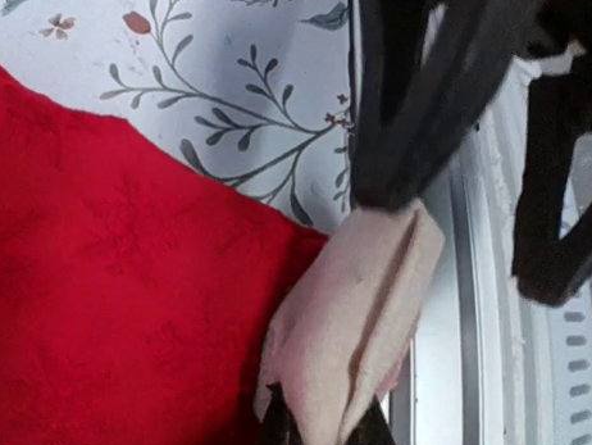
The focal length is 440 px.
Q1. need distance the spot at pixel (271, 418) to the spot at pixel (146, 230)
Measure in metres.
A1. approximately 0.049 m

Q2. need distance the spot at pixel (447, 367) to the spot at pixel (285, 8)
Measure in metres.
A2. approximately 0.139 m

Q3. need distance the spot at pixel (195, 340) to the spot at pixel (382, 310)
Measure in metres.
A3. approximately 0.041 m

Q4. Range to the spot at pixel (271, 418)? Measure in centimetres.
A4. approximately 7.8 cm

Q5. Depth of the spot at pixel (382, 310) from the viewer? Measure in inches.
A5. approximately 3.4 in

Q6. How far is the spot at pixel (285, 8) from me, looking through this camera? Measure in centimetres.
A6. approximately 15.0 cm

